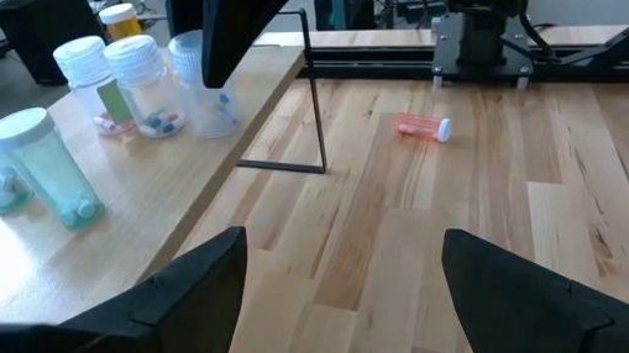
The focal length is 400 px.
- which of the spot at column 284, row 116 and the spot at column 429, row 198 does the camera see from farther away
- the spot at column 284, row 116
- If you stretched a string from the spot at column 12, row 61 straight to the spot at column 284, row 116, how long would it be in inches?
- 153.4 inches
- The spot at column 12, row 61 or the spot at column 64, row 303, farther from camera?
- the spot at column 12, row 61
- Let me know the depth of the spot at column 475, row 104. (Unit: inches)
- 20.0 inches
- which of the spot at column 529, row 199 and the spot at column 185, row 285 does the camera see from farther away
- the spot at column 529, row 199
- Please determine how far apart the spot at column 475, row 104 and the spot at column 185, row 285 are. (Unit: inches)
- 19.8 inches
